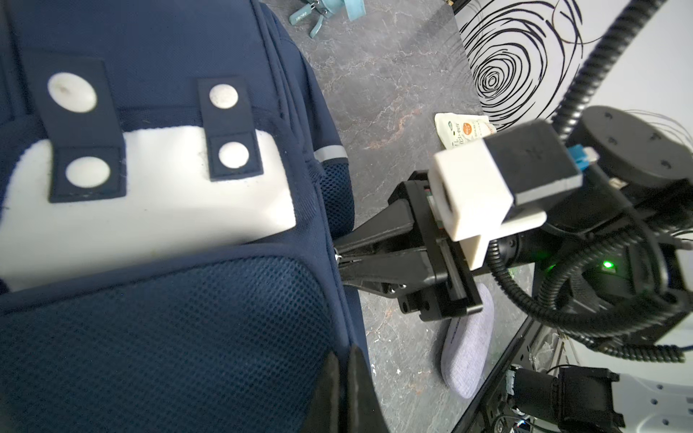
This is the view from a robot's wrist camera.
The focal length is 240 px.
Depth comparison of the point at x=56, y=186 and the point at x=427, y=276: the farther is the point at x=427, y=276.
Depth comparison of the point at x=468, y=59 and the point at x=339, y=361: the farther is the point at x=468, y=59.
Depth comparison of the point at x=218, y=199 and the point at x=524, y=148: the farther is the point at x=218, y=199.
